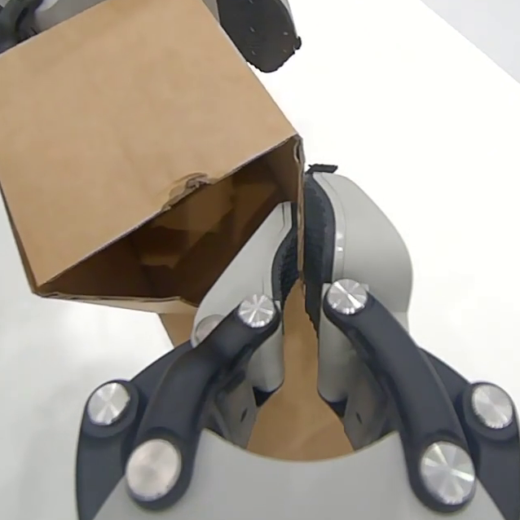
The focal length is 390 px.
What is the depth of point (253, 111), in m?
0.107
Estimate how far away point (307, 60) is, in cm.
40.1
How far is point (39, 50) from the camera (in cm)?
11.9
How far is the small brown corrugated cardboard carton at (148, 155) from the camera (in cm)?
10.2
